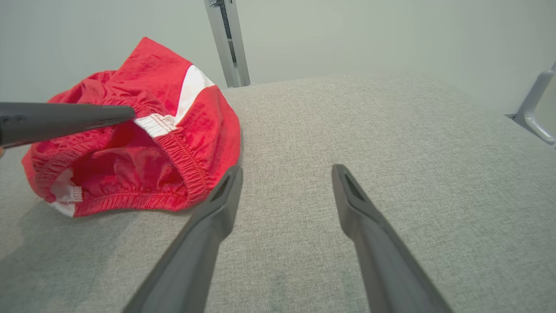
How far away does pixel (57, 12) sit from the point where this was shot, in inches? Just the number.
22.0
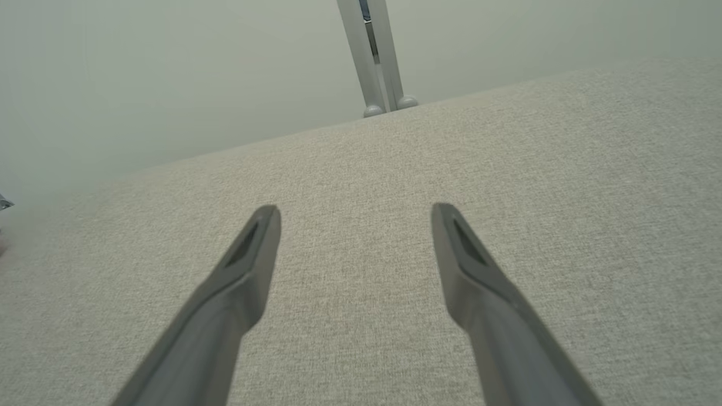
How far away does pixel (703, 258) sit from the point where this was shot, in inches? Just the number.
8.2
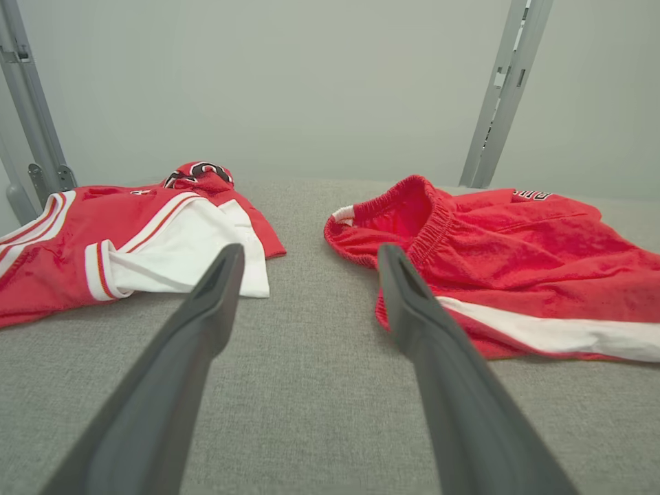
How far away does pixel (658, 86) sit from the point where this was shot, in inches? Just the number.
27.8
